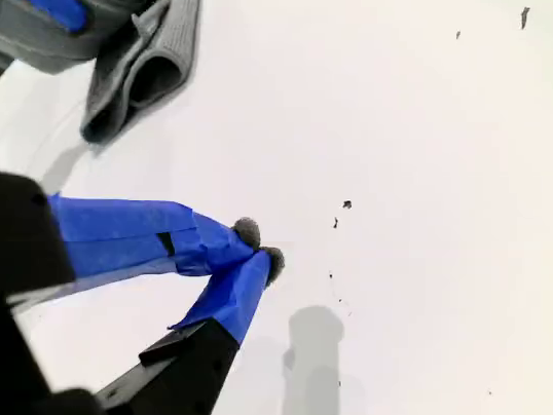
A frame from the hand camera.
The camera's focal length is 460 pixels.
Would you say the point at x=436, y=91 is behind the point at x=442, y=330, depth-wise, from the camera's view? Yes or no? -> yes
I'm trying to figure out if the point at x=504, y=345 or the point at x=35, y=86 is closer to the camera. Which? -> point at x=504, y=345
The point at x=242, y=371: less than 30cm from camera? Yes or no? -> yes
